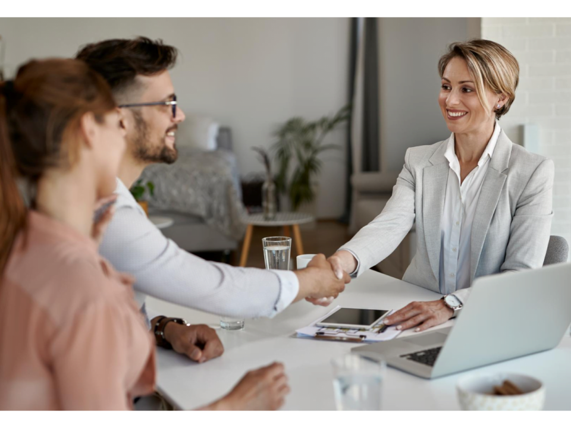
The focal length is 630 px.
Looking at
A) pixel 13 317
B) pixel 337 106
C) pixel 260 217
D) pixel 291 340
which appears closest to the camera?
pixel 13 317

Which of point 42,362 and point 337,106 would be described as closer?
point 42,362

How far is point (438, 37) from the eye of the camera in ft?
16.1

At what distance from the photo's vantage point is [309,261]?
5.40 feet

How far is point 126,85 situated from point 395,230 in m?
0.97

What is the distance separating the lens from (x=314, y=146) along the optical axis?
733 centimetres

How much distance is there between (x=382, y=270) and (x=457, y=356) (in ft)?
12.2

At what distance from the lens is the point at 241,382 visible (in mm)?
989

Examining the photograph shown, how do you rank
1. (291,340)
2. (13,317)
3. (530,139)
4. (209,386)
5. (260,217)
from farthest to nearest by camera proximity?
(260,217)
(530,139)
(291,340)
(209,386)
(13,317)

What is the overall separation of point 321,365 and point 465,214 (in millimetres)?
939

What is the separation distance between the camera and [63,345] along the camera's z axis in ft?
2.50

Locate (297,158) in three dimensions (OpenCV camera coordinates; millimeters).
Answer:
(137, -657, 7441)

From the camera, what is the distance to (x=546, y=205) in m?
1.75

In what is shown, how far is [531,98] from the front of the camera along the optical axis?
11.7ft

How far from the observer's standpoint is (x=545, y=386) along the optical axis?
3.49ft

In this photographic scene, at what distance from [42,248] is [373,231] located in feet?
4.12

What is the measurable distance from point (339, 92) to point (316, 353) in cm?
640

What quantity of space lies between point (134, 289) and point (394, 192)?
1.07m

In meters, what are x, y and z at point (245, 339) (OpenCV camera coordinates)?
(-0.09, 0.27, 1.34)

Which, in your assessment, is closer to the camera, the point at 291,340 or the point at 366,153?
the point at 291,340

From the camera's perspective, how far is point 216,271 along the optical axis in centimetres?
122

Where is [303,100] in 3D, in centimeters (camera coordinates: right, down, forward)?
(21, -135, 745)

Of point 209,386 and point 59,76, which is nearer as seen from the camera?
point 59,76
